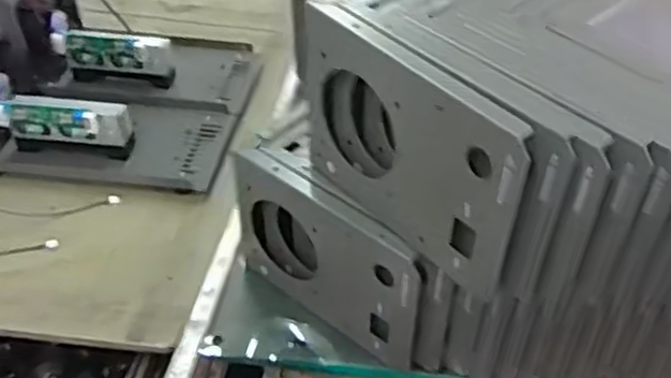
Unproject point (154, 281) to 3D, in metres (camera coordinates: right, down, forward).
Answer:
(-0.178, 0.093, 0.729)

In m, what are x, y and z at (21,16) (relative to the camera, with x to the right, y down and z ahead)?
(-0.361, -0.199, 0.885)

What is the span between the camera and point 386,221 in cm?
55.5

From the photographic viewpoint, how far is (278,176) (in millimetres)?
616

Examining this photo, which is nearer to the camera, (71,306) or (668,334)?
(668,334)

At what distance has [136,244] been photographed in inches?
30.01

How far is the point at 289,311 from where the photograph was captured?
0.701 m

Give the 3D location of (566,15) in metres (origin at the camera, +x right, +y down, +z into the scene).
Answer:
(0.177, -0.132, 0.535)

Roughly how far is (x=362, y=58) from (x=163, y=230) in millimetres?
361

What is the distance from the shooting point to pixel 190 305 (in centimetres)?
70.7

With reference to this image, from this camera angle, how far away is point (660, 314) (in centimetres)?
54.4

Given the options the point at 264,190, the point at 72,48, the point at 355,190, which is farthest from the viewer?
the point at 72,48

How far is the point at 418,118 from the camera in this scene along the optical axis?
485mm

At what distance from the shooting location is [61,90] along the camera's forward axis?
3.124 ft

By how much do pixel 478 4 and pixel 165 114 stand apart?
468 mm

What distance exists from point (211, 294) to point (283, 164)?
6.72 inches

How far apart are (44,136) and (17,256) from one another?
150mm

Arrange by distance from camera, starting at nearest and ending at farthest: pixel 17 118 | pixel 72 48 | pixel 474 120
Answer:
pixel 474 120 < pixel 17 118 < pixel 72 48

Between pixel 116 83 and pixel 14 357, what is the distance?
38.5cm

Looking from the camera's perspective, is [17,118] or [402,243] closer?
[402,243]

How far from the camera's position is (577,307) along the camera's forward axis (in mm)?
547

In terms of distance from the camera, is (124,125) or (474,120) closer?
(474,120)

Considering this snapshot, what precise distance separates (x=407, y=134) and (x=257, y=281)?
0.280 m
